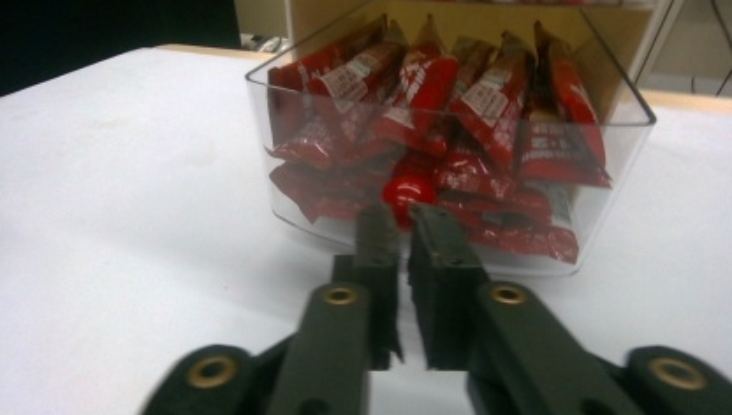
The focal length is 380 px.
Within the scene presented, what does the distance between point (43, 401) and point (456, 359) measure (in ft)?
0.453

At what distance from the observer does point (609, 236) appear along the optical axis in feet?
0.608

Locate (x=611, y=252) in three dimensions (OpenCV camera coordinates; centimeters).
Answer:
(11.4, 2.1, 17.7)

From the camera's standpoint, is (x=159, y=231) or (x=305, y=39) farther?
(x=159, y=231)

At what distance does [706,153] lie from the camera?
247 millimetres

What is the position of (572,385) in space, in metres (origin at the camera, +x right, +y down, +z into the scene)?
(0.027, 0.024, 0.050)

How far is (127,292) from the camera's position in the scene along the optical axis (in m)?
0.161

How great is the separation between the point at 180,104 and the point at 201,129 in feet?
0.181

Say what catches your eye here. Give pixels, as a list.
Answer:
- clear drawer [609,129]

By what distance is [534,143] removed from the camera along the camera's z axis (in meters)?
0.100

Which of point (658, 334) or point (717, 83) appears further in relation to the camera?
point (717, 83)

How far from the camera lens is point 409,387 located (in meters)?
0.128

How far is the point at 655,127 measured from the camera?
0.276 meters

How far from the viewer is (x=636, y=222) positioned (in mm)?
193

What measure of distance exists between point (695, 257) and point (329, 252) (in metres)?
0.168

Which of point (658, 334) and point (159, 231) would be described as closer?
point (658, 334)

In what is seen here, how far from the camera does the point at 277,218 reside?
19.8 cm

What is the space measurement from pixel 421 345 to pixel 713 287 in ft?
0.427
